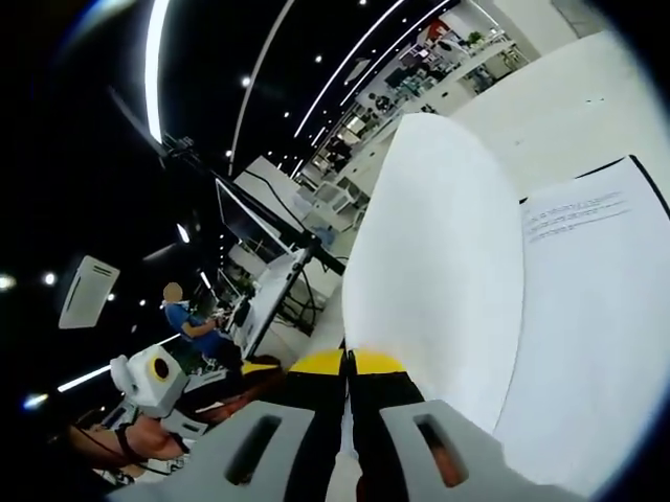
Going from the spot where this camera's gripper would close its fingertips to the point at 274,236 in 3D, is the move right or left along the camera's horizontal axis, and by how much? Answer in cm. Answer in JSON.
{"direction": "left", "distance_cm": 14.3}

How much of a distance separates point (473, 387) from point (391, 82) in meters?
5.861

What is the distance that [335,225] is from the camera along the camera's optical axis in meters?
3.649

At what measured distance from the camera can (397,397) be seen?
0.222 feet

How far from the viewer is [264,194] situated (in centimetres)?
423.2

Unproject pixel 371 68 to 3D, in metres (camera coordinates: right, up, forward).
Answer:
(0.708, 4.851, 4.156)

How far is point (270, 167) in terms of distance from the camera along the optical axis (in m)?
4.533

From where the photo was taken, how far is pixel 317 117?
484.3 cm

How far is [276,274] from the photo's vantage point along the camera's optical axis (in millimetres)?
544

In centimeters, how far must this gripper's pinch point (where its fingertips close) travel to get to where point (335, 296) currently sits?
40.1

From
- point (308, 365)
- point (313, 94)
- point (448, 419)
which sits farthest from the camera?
point (313, 94)

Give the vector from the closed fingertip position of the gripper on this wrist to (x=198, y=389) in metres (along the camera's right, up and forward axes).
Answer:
(-0.176, -0.097, 0.059)

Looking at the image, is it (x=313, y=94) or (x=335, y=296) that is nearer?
(x=335, y=296)

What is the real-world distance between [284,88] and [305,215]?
260.2 cm

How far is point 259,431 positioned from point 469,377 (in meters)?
0.144

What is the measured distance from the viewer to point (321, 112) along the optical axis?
4.805m

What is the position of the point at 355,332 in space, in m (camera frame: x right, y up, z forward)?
(0.007, -0.042, 0.118)

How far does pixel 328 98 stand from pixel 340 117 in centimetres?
63.1

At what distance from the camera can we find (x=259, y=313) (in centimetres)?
48.4

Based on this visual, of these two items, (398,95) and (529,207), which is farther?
(398,95)

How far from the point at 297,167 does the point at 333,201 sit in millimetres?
2544

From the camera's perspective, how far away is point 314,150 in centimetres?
518.5

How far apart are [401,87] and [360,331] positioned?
5737mm

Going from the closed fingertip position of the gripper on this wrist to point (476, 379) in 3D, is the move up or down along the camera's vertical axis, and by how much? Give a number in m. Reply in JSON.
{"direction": "down", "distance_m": 0.028}

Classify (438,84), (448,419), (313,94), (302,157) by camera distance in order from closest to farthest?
1. (448,419)
2. (438,84)
3. (313,94)
4. (302,157)

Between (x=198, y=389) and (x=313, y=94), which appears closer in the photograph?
(x=198, y=389)

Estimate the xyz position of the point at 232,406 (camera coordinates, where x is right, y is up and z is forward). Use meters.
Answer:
(-0.138, -0.187, 0.204)
